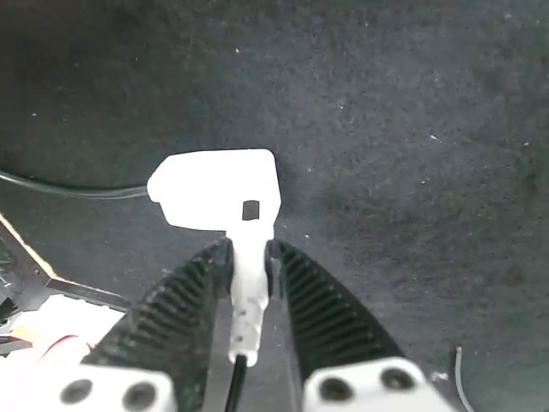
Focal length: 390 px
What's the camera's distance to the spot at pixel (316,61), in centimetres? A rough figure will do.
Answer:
That's 14 cm.
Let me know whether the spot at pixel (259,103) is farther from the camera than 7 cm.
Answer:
Yes
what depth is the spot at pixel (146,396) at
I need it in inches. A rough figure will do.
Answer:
I'd estimate 3 in.
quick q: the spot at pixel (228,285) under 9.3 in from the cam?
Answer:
Yes
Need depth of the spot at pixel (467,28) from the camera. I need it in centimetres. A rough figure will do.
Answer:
Roughly 13 cm from the viewpoint.
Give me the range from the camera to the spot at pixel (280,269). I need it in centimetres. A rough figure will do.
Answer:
Depth: 12 cm.
